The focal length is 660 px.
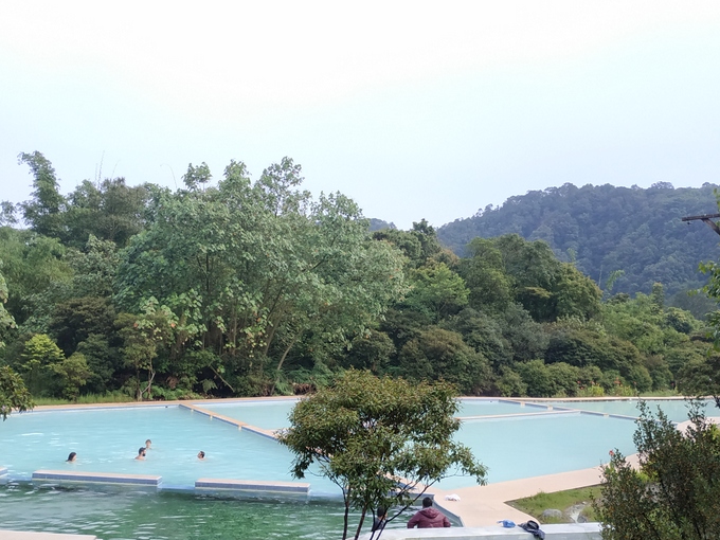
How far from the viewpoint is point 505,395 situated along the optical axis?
82.3 ft

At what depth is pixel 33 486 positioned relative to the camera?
10696 mm

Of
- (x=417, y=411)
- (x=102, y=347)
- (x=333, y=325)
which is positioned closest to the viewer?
(x=417, y=411)

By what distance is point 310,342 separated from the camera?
23914mm

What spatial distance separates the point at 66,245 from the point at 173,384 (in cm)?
1389

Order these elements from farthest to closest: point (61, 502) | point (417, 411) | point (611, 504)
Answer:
point (61, 502) → point (417, 411) → point (611, 504)

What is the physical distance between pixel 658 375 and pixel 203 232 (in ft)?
70.0

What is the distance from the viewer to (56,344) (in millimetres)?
20157

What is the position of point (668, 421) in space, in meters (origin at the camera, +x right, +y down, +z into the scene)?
(1.90, 0.93, 4.00)

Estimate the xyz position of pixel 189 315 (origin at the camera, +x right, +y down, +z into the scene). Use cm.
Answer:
(-524, 139, 2015)

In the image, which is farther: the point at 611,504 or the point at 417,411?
the point at 417,411

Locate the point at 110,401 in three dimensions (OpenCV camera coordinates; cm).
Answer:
(-711, 377, 1870)

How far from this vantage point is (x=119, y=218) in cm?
3044

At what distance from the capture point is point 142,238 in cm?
2132

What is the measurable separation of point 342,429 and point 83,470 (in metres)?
9.23

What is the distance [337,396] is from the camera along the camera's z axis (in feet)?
15.2

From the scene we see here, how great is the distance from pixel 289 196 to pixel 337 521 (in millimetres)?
15366

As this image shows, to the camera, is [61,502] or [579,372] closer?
[61,502]

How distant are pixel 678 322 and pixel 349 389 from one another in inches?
1458

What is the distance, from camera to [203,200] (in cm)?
2110

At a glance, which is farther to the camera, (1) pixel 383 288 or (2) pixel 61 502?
(1) pixel 383 288

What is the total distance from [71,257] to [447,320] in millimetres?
15110

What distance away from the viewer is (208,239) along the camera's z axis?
20.0 metres
